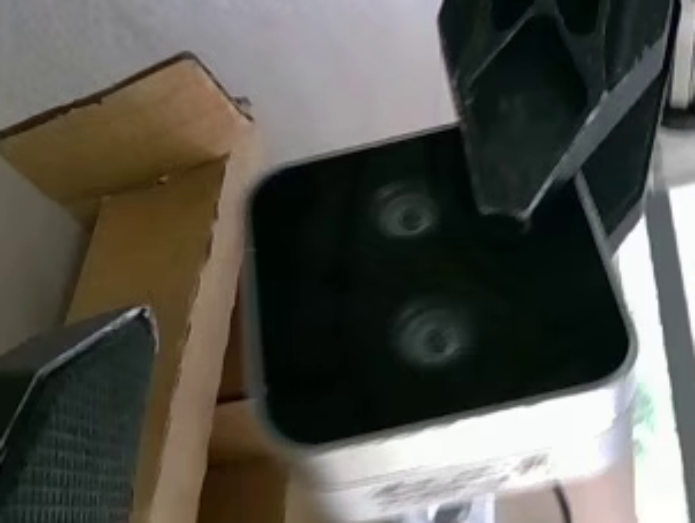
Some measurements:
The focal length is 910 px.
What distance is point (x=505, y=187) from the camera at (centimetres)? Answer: 11 centimetres
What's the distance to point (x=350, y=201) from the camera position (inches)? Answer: 5 inches
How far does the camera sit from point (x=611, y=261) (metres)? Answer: 0.11 metres
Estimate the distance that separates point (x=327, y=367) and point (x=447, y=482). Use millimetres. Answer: 22 millimetres
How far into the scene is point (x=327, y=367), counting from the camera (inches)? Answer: 4 inches
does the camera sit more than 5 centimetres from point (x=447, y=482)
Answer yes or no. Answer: Yes
